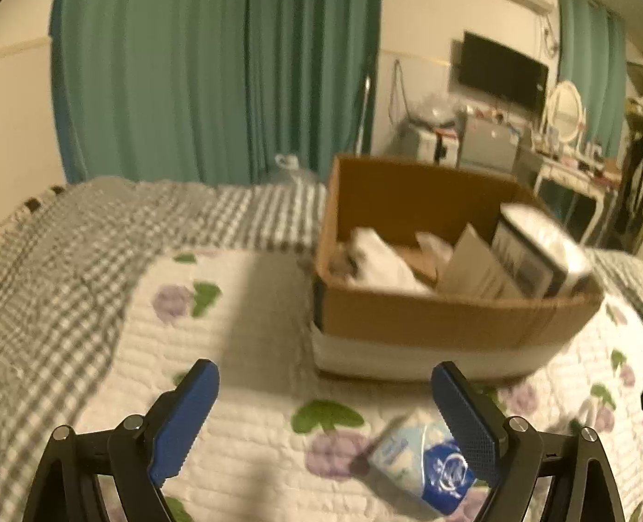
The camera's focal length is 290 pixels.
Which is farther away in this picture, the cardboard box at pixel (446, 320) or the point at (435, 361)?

The point at (435, 361) is the farther one.

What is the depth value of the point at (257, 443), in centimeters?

It's 17cm away.

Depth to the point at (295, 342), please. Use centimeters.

The point at (295, 342) sits about 24cm away.

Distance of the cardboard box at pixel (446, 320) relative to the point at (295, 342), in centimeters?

The distance is about 14cm.

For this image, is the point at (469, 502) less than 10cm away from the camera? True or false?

False

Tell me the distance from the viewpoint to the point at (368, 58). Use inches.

65in or so.

